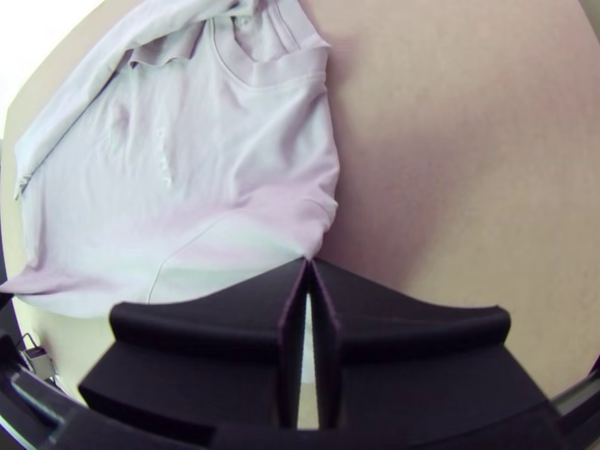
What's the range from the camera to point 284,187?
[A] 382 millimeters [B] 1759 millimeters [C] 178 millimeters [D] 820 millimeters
[C]
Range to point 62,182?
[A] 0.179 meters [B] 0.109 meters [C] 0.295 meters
[C]
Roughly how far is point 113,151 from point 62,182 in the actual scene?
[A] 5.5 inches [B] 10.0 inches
[A]
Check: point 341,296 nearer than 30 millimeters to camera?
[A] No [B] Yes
[A]
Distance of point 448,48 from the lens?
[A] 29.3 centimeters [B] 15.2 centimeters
[B]
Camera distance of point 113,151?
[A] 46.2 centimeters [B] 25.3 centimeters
[B]
